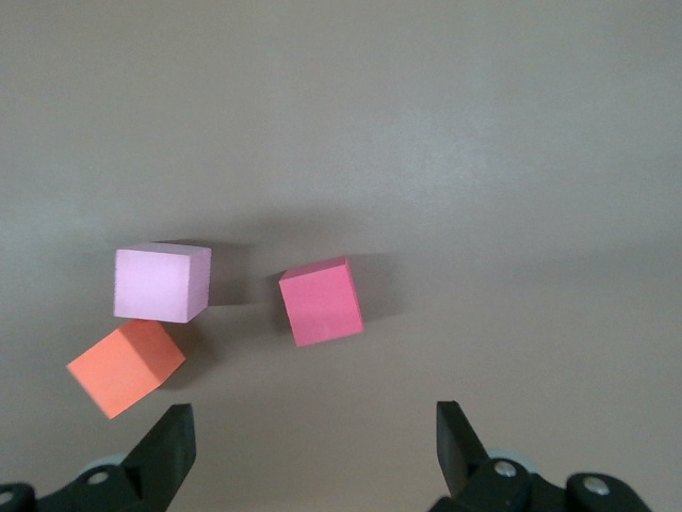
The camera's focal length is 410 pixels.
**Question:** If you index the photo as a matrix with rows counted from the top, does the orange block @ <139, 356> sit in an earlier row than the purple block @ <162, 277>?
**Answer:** no

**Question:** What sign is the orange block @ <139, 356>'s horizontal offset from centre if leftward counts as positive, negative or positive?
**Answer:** positive

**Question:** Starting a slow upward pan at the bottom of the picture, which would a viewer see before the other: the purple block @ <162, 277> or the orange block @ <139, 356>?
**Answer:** the orange block

